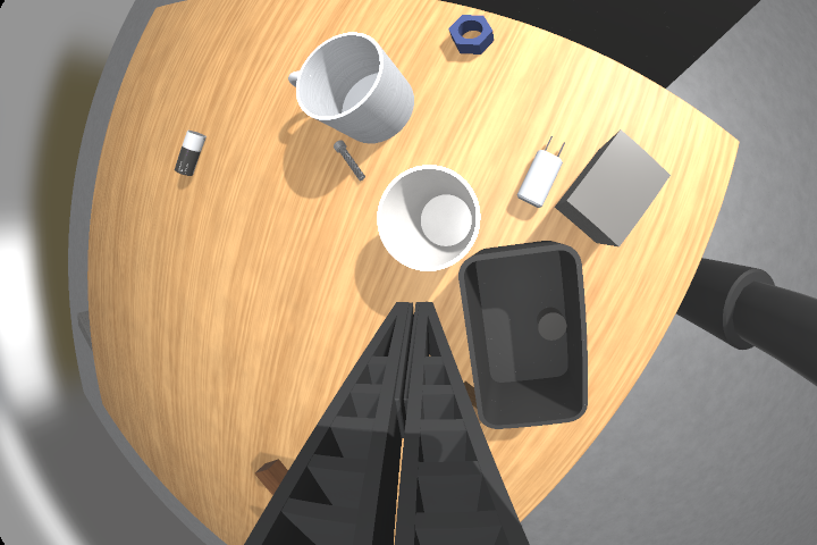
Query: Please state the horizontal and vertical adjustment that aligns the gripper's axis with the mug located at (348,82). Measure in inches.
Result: Needs 3.5 inches left and 4.6 inches up to point at the mug located at (348,82).
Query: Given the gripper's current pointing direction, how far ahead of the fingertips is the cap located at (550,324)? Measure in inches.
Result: Close to 5.4 inches.
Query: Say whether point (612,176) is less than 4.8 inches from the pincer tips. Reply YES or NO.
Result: NO
